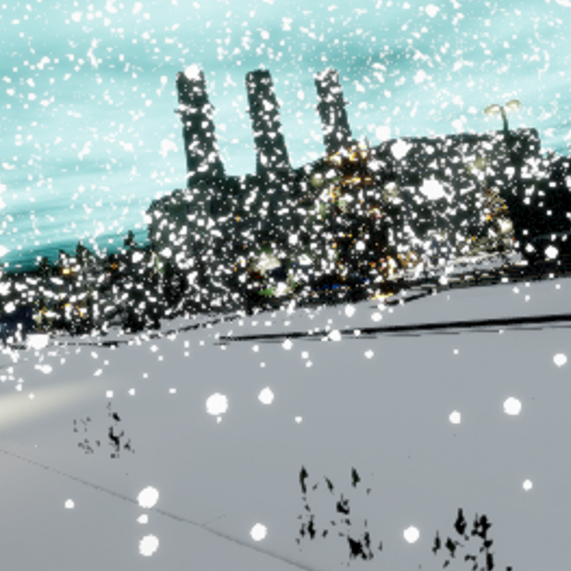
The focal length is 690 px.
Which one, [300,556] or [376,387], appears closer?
[300,556]

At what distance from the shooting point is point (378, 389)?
14700 millimetres

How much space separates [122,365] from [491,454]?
89.2 feet

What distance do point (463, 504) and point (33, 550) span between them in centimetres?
481

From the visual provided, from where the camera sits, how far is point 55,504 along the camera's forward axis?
1075cm

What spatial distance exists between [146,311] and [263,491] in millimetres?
54525

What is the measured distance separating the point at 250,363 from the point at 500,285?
544 inches

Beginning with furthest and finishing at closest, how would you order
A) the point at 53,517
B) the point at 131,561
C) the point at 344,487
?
the point at 53,517 → the point at 344,487 → the point at 131,561

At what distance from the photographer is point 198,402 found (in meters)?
18.5

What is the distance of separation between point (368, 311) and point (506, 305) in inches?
391

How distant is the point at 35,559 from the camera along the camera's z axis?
860 centimetres

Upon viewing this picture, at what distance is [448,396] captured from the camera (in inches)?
495

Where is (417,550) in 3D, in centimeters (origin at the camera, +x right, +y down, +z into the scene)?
(129, 239, 675)

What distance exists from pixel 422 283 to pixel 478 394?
33800mm

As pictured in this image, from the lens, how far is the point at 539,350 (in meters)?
14.7

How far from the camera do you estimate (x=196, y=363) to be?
2795 centimetres

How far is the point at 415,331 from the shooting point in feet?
73.0

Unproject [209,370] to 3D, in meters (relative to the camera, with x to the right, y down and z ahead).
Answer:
(-2.25, 2.64, 24.89)

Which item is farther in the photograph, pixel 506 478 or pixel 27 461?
pixel 27 461

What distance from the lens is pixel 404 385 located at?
47.5 feet

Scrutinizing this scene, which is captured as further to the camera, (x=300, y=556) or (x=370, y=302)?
(x=370, y=302)

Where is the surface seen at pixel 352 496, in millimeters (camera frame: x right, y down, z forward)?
(891, 2422, 8707)

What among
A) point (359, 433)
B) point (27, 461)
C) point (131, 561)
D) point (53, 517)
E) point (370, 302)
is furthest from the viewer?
point (370, 302)
